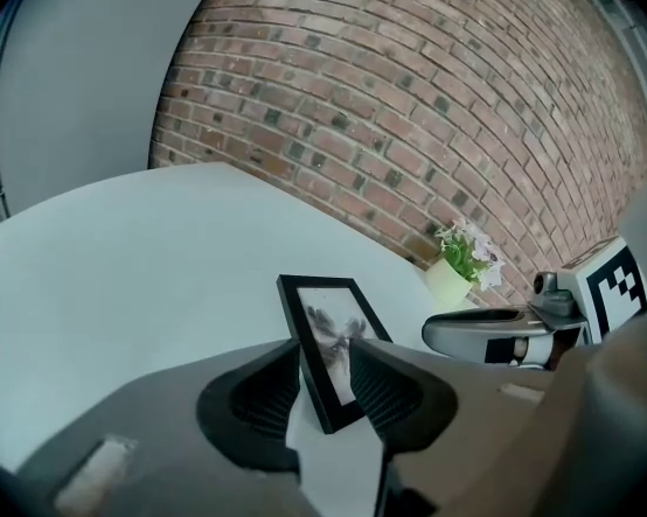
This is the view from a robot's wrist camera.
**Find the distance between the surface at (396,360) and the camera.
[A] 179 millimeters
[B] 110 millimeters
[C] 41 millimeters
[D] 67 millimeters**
D

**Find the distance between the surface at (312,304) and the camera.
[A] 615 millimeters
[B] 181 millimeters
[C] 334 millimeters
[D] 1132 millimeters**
B

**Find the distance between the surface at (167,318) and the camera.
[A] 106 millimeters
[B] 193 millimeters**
A

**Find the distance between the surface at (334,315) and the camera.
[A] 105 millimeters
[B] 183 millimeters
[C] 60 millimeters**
B

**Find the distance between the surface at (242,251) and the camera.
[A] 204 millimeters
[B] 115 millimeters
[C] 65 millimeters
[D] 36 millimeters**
A

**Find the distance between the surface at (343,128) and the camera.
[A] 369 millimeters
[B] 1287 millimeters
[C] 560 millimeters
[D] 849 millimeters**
A

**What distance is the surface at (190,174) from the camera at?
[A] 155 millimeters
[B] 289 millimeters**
B

